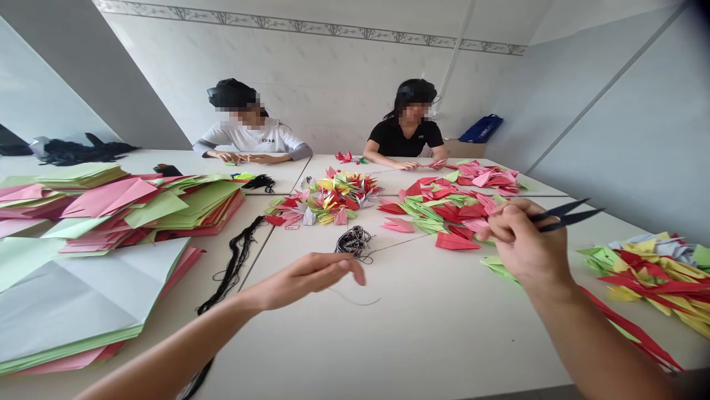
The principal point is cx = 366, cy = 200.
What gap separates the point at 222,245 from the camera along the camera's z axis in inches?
17.61

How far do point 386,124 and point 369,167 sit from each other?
17.79 inches

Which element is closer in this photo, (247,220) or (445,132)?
(247,220)

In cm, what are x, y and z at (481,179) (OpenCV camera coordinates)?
(55.3, -13.5, 84.5)

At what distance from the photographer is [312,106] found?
164.4cm

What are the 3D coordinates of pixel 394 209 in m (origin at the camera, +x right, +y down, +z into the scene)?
(0.097, 0.040, 0.606)

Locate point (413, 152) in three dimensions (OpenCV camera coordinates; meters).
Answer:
(0.339, -0.455, 1.255)

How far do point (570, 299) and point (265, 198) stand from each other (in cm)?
76.6

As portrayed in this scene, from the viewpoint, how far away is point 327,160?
1.067 metres

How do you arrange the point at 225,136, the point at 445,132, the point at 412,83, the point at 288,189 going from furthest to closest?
the point at 445,132
the point at 225,136
the point at 412,83
the point at 288,189

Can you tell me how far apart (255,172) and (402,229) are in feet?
2.476

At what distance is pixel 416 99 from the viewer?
3.165 feet

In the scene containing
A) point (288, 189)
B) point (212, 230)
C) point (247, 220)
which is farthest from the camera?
point (288, 189)

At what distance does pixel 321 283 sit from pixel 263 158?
91.8cm

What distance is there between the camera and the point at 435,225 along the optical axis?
528 mm

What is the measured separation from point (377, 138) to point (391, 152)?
157 mm

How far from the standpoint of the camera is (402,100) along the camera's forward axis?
41.60 inches

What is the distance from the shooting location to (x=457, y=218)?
0.539m

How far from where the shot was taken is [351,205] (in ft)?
1.974

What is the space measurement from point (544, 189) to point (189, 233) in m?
1.359

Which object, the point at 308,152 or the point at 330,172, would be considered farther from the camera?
the point at 308,152

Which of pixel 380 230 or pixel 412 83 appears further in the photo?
pixel 412 83

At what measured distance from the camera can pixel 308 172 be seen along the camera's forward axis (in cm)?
86.2
